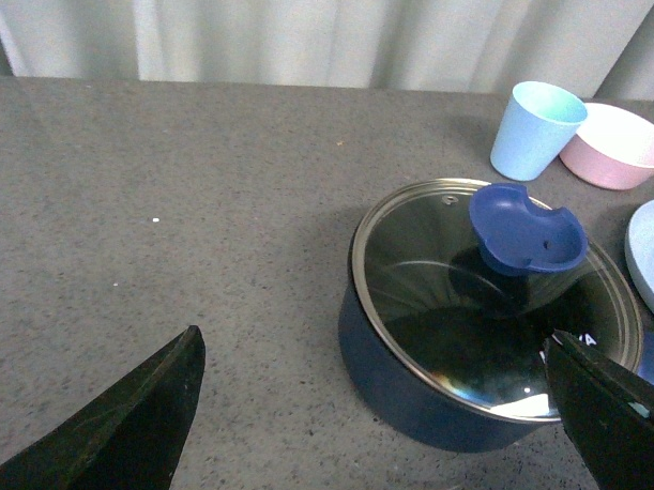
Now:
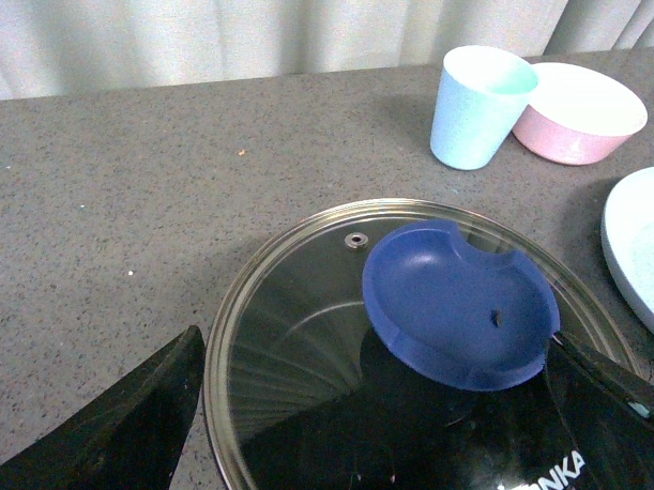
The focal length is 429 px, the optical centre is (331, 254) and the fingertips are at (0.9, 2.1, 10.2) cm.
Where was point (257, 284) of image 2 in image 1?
[377, 220]
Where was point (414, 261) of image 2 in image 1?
[498, 204]
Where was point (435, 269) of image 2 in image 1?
[511, 211]
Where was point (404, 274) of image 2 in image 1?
[491, 211]
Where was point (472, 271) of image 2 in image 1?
[534, 216]
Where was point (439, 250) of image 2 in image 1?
[514, 201]
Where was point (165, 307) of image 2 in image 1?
[284, 244]
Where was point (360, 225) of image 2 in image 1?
[450, 194]
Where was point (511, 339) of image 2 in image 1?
[555, 255]
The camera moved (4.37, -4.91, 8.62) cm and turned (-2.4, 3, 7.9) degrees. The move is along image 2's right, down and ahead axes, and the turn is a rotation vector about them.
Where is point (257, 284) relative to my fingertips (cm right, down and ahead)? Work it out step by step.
Match in image 1: (377, 220)
Lens distortion: small
Corrected for the turn = (377, 220) rotated by (2.4, -3, -7.9) degrees = (348, 198)
Parallax in x = 348 - 257 = 91 px
Pixels from centre = 348 - 331 = 17 px
Depth = (focal length * move right - pixels from centre * move ahead) / parallax = (429 * 4.37 - 17 * 8.62) / 91 = (1874.73 - 146.54) / 91 = 1728.19 / 91 = 19.0 cm
Right of the camera = (x - centre x) * depth / focal length = (257 - 331) * 19.0 / 429 = -3.3 cm
Down from the camera = (y - centre y) * depth / focal length = (284 - 254) * 19.0 / 429 = 1.3 cm
From the fingertips = (right, down, depth) - fingertips = (-3.3, 1.3, 19.0) - (0.9, 2.1, 10.2) = (-4.2, -0.8, 8.8) cm
Between the fingers? no
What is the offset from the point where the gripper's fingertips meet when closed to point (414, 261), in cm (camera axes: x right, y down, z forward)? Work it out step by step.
Match in image 1: (498, 204)
Lens distortion: small
Corrected for the turn = (498, 204) rotated by (2.4, -3, -7.9) degrees = (464, 166)
Parallax in y = 166 - 261 = -95 px
Pixels from centre = 166 - 254 = -88 px
Depth = (focal length * move down - pixels from centre * move ahead) / parallax = (429 * (-4.91) - (-88) * 8.62) / (-95) = (-2106.39 - (-758.56)) / (-95) = -1347.83 / (-95) = 14.2 cm
Right of the camera = (x - centre x) * depth / focal length = (414 - 331) * 14.2 / 429 = 2.7 cm
Down from the camera = (y - centre y) * depth / focal length = (261 - 254) * 14.2 / 429 = 0.2 cm
From the fingertips = (right, down, depth) - fingertips = (2.7, 0.2, 14.2) - (0.9, 2.1, 10.2) = (1.8, -1.9, 4.0) cm
Between the fingers? no
